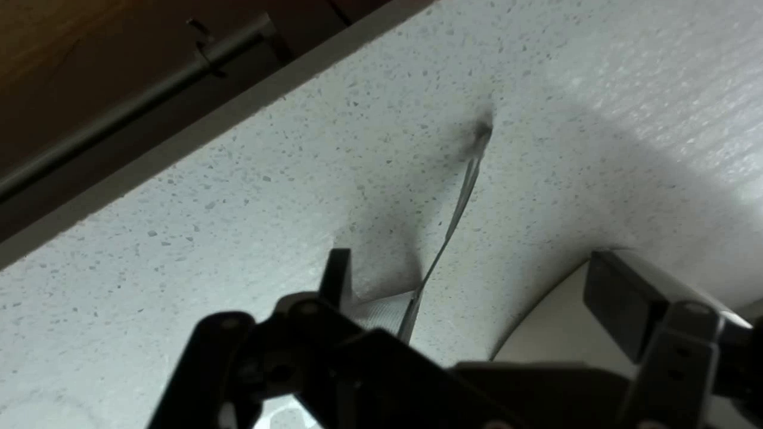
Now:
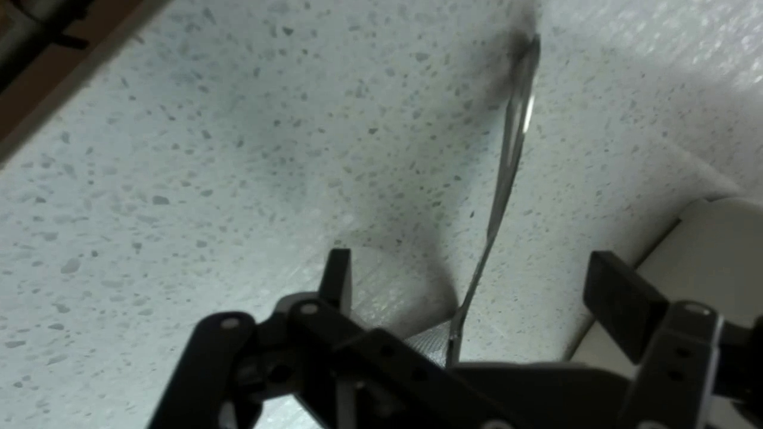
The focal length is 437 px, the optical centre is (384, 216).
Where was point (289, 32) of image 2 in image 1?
[356, 104]
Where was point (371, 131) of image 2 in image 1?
[387, 161]
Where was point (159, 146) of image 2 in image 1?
[276, 150]
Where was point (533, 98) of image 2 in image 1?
[485, 159]
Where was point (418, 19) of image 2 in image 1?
[425, 107]
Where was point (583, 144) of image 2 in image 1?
[518, 192]
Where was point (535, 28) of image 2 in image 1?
[491, 121]
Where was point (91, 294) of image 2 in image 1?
[213, 224]
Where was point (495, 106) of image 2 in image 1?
[462, 160]
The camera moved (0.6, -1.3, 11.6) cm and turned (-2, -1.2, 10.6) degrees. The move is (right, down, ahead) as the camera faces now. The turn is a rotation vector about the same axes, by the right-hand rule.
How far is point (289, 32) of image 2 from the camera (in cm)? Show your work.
Same point in image 1: (356, 104)
Lens distortion: small
With the camera's turn undone = (356, 104) rotated by (2, 1.2, -10.6) degrees = (343, 94)
Disparity in y = 94 − 32 = 62 px
Pixels from centre = 94 − 216 = -122 px
Depth = (focal length × move down − pixels from centre × move ahead) ÷ disparity = (437 × (-1.3) − (-122) × 11.6) ÷ 62 = (-568.1 − (-1415.2)) ÷ 62 = 847.1 ÷ 62 = 13.7 cm
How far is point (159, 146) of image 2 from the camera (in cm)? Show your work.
Same point in image 1: (276, 150)
Lens distortion: small
With the camera's turn undone = (276, 150) rotated by (2, 1.2, -10.6) degrees = (273, 155)
Disparity in x = 273 − 159 = 114 px
Pixels from centre = 273 − 384 = -111 px
Depth = (focal length × move right − pixels from centre × move ahead) ÷ disparity = (437 × 0.6 − (-111) × 11.6) ÷ 114 = (262.2 − (-1287.6)) ÷ 114 = 1549.8 ÷ 114 = 13.6 cm
